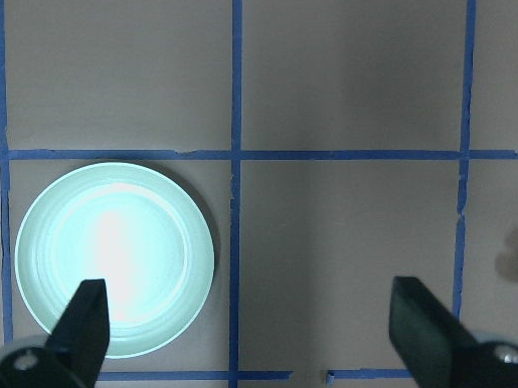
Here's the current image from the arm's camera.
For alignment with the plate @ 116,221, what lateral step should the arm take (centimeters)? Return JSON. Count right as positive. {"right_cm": -11.9}
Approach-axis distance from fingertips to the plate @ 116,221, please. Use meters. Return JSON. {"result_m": 0.313}
